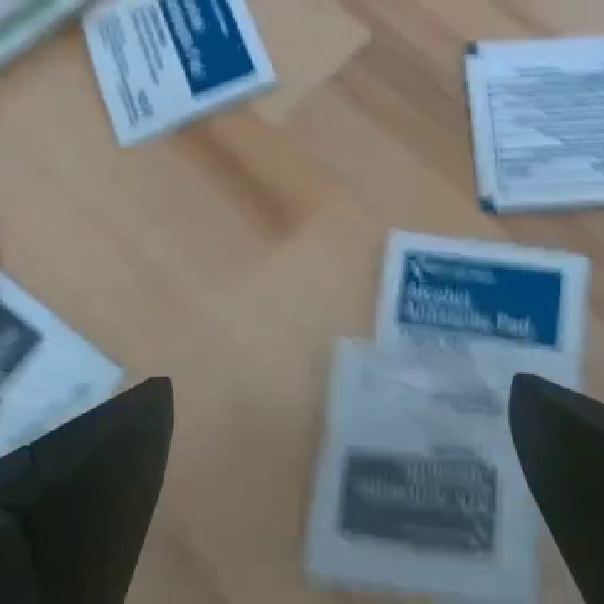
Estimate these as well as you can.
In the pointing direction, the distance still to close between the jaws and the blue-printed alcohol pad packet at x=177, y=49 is 83 mm.
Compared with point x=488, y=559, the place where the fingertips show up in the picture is higher.
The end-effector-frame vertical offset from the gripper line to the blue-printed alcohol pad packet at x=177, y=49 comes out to 70 mm up.
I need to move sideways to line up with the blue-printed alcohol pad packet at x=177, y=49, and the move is 46 mm left.
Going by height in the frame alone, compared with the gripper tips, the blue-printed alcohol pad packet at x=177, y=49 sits higher.
